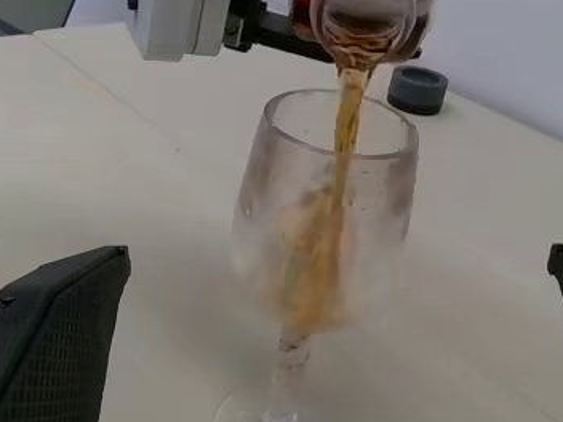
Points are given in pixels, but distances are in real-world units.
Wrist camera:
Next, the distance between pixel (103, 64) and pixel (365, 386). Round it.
47 centimetres

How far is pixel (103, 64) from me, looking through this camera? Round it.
67 centimetres

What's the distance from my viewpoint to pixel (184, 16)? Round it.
20 centimetres

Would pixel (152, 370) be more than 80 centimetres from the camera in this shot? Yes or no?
no

